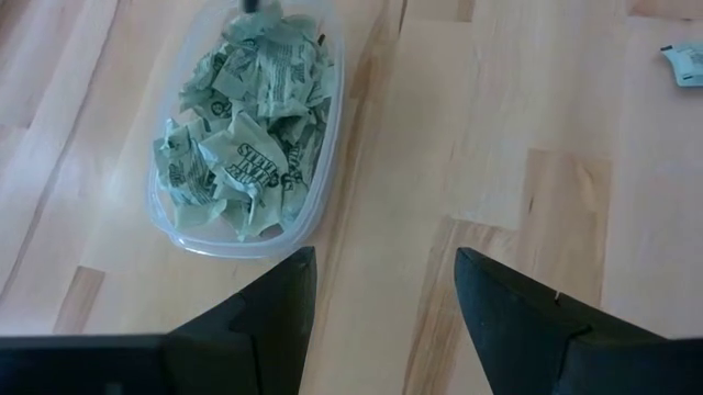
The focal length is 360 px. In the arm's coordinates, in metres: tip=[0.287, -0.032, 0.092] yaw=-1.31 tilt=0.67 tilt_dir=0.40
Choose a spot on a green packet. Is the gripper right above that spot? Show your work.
Green packet: at (684, 54)
Going straight down, the gripper lands at: (393, 286)
Gap right in the picture ≈ 0.163 m
Gap up in the picture ≈ 0.119 m
Picture right, in the arm's axes = (cos(yaw), sin(yaw)) = (cos(-1.31), sin(-1.31)) = (0.258, -0.966)
Picture up, in the arm's axes = (-sin(yaw), cos(yaw)) = (0.966, 0.258)
Move = gap right × picture right + gap up × picture up = 0.163 × (0.258, -0.966) + 0.119 × (0.966, 0.258) = (0.157, -0.127) m
Goal = tip + move = (0.287, -0.032) + (0.157, -0.127) = (0.444, -0.159) m
Distance to move = √(0.157² + (-0.127)²) = 0.202 m
Lined up (within 0.02 m)? 0.202 ≥ 0.02, so no
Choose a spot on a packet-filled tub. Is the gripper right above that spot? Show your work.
Packet-filled tub: at (215, 239)
Going straight down, the gripper lands at: (393, 286)
Gap right in the picture ≈ -0.087 m
Gap up in the picture ≈ 0.021 m
Picture right, in the arm's axes = (cos(yaw), sin(yaw)) = (cos(-1.31), sin(-1.31)) = (0.258, -0.966)
Picture up, in the arm's axes = (-sin(yaw), cos(yaw)) = (0.966, 0.258)
Move = gap right × picture right + gap up × picture up = -0.087 × (0.258, -0.966) + 0.021 × (0.966, 0.258) = (-0.002, 0.089) m
Goal = tip + move = (0.287, -0.032) + (-0.002, 0.089) = (0.285, 0.057) m
Distance to move = √((-0.002)² + 0.089²) = 0.089 m
Lined up (within 0.02 m)? 0.089 ≥ 0.02, so no
